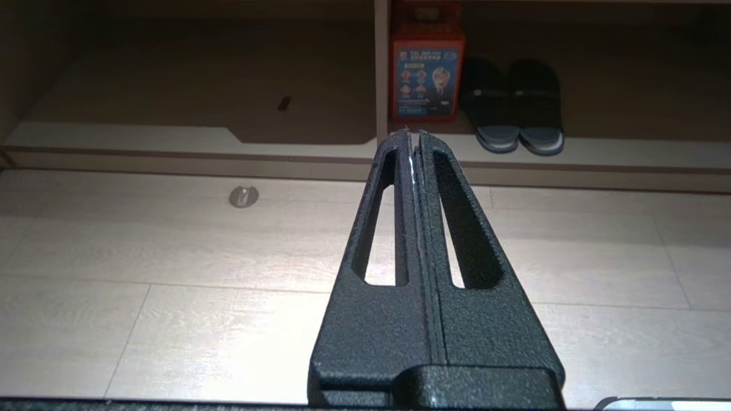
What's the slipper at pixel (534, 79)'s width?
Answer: About 10.0 cm across.
